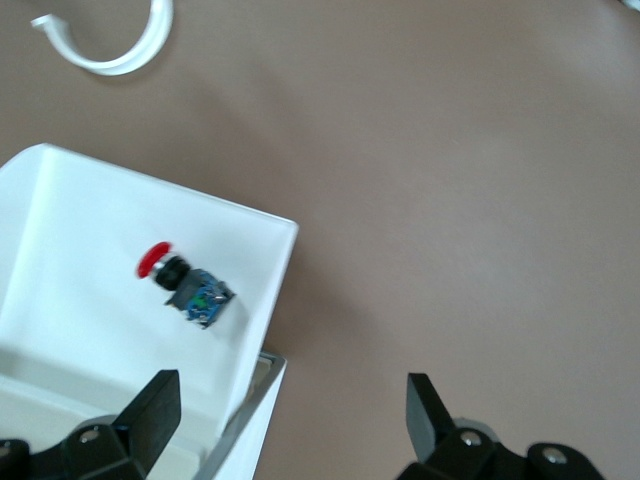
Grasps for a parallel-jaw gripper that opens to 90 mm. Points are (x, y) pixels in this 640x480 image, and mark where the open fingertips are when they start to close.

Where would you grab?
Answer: [[171, 311], [208, 257]]

